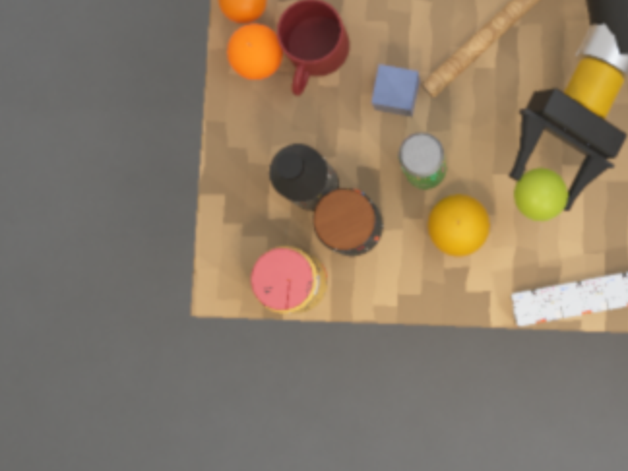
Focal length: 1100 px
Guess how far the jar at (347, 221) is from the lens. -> From the viewpoint of this photo, the jar at (347, 221) is 1.29 m away.
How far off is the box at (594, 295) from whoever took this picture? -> The box at (594, 295) lies at roughly 1.31 m from the camera.
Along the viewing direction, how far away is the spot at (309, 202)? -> In camera coordinates, the spot at (309, 202) has a depth of 1.31 m.
